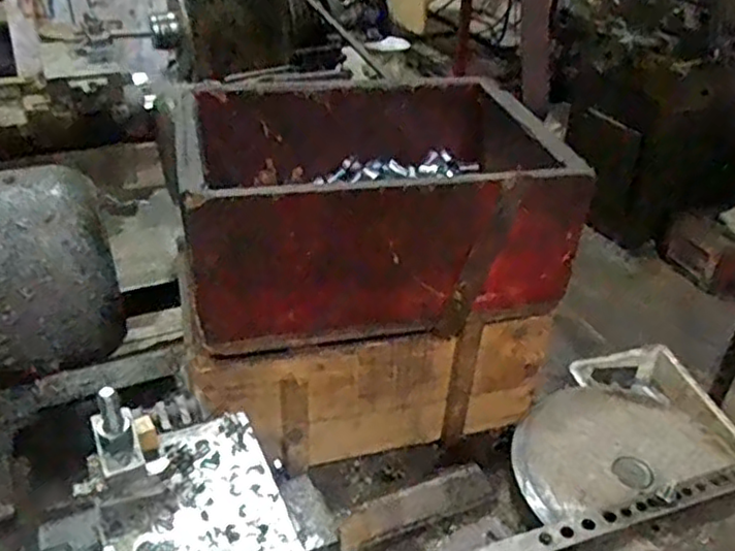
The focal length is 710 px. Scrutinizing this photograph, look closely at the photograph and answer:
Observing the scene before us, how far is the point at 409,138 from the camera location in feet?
2.689

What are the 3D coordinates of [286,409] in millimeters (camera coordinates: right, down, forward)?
(-77, 126, 669)

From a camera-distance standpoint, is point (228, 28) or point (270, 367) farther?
point (228, 28)

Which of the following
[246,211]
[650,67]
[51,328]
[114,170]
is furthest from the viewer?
[650,67]

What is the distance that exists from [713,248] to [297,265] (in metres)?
2.174

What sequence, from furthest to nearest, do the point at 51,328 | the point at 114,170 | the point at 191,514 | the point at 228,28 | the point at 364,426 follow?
the point at 114,170, the point at 228,28, the point at 364,426, the point at 51,328, the point at 191,514

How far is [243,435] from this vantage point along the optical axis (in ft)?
1.668

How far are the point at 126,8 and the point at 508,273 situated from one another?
7.786 ft

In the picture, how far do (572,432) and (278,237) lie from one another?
0.962 ft

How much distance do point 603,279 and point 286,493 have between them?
6.158 feet

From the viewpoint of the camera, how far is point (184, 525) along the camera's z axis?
44.8cm

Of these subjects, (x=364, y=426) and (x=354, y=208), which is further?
(x=364, y=426)

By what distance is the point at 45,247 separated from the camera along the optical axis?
1.944 feet

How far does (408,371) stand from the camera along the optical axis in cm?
69.0

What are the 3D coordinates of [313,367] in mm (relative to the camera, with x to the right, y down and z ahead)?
(-50, 85, 651)

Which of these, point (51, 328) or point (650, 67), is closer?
point (51, 328)

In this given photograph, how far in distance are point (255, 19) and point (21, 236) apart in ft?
2.600

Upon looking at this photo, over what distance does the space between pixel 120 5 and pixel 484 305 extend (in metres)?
2.385

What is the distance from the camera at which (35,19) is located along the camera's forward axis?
2520 mm

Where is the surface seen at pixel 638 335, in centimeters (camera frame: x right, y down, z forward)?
(85.6, 19.1, 223.6)

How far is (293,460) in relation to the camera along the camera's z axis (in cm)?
70.0

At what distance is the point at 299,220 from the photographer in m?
0.555

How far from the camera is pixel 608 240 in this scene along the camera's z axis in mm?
2626
